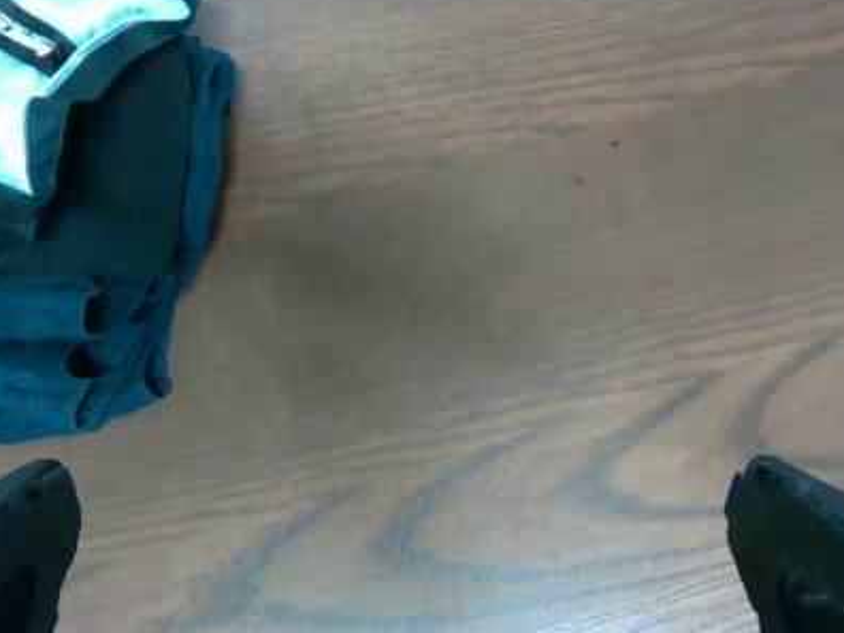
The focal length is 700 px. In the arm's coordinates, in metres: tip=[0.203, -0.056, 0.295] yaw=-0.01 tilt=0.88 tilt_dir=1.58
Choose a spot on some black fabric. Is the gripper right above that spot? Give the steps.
Black fabric: pixel (114, 214)
Spot straight below the gripper: (409, 544)
Offset right in the picture ≈ -0.163 m
Offset up in the picture ≈ 0.163 m
Picture right, in the arm's axes = (cos(yaw), sin(yaw)) = (cos(-0.01), sin(-0.01)) = (1.000, -0.010)
Picture up, in the arm's axes = (-sin(yaw), cos(yaw)) = (0.010, 1.000)
Move = offset right × picture right + offset up × picture up = -0.163 × (1.000, -0.010) + 0.163 × (0.010, 1.000) = (-0.161, 0.165) m
New position = tip + move = (0.203, -0.056) + (-0.161, 0.165) = (0.042, 0.109) m
Distance to move = √((-0.161)² + 0.165²) = 0.231 m
Lined up (within 0.02 m)? 0.231 ≥ 0.02, so no
